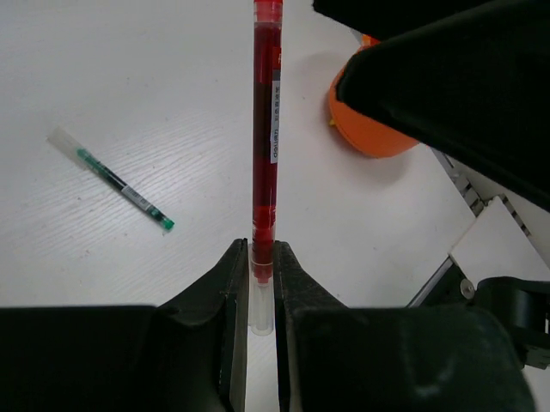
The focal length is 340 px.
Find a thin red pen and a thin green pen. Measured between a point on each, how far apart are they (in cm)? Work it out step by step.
Thin red pen: at (262, 289), depth ≈ 14.7 cm
Thin green pen: at (60, 137), depth ≈ 31.5 cm
Gap across the image ≈ 22.4 cm
Depth gap = 31.5 - 14.7 = 16.8 cm
Distance = √(gap across the image² + depth gap²) = √(22.4² + 16.8²) = 28.0 cm
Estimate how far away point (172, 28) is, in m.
0.405
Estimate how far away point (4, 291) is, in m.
0.265
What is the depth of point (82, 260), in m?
0.294
